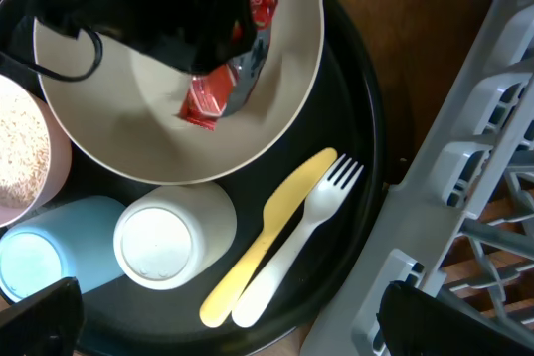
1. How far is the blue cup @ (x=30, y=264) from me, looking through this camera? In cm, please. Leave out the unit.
20.2
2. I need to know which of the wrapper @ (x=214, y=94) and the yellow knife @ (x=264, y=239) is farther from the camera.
yellow knife
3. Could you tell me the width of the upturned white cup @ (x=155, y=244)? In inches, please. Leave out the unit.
2.3
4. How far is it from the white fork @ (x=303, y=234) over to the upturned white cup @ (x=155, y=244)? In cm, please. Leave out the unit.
12.0
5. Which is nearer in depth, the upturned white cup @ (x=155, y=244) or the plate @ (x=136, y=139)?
upturned white cup
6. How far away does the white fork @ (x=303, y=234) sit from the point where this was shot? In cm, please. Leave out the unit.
25.4
